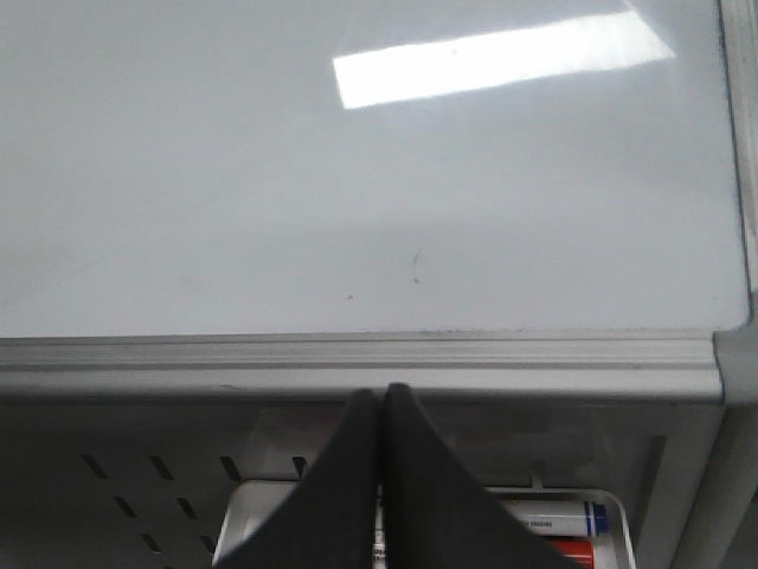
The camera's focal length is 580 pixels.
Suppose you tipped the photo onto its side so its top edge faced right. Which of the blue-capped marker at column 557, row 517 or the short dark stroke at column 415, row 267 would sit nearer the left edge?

the blue-capped marker

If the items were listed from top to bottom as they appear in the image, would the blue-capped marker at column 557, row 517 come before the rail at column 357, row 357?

no

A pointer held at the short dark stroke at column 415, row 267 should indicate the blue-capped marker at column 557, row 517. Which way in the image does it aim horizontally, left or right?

right

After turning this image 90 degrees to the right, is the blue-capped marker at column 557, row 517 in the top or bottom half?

bottom

